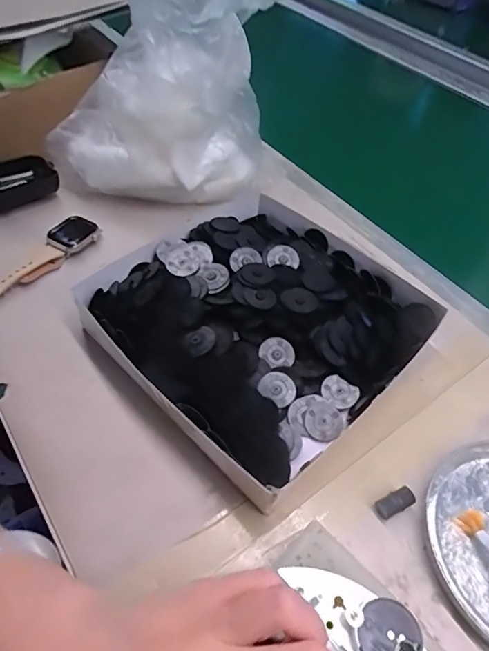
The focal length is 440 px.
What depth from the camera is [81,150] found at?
0.43 metres

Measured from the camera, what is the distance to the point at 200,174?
0.43 meters

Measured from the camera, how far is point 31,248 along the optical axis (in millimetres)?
389

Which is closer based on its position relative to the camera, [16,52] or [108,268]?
[108,268]

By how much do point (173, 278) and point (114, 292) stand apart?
1.81 inches

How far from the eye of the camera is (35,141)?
0.49 m

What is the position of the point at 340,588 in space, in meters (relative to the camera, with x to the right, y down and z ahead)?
(0.047, 0.129, 0.218)

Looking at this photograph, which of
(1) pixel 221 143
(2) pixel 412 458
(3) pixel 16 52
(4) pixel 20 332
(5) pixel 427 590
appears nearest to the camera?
(5) pixel 427 590

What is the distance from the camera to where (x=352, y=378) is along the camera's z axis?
1.069 feet

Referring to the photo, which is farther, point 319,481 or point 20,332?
point 20,332

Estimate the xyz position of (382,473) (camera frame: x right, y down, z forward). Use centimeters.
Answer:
(9.2, 9.9, 29.7)

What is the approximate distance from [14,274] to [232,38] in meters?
0.28

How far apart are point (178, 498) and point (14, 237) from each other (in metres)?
0.28

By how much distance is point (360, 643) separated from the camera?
0.20 meters

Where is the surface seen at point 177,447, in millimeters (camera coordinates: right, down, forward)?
(-45, 82, 298)

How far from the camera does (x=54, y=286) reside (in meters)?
0.38

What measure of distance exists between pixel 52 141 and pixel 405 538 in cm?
46.4

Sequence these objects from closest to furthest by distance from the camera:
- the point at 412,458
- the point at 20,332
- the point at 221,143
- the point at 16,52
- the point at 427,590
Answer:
the point at 427,590, the point at 412,458, the point at 20,332, the point at 221,143, the point at 16,52

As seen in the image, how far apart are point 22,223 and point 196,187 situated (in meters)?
0.17

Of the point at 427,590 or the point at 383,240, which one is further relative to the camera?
the point at 383,240

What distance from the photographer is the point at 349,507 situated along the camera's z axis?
0.925 ft

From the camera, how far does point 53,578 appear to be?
0.20m

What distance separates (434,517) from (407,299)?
0.545 feet
